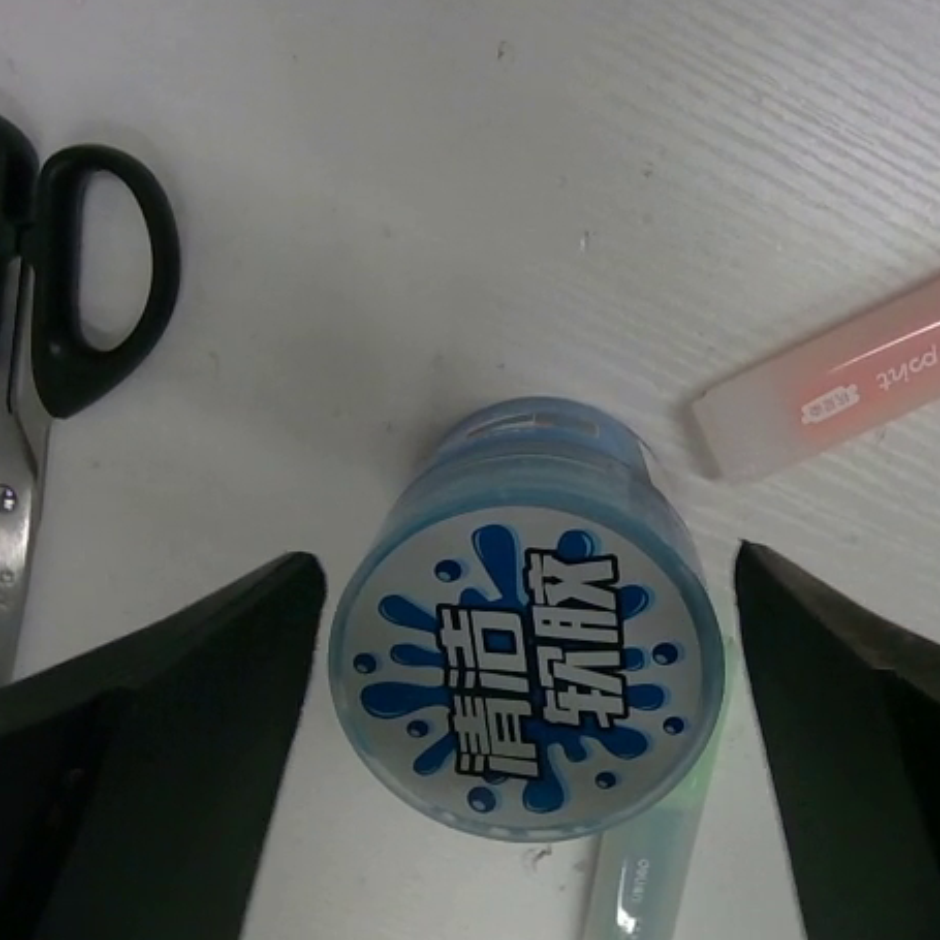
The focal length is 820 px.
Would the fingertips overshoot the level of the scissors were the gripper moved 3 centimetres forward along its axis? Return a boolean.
False
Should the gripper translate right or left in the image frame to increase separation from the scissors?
Right
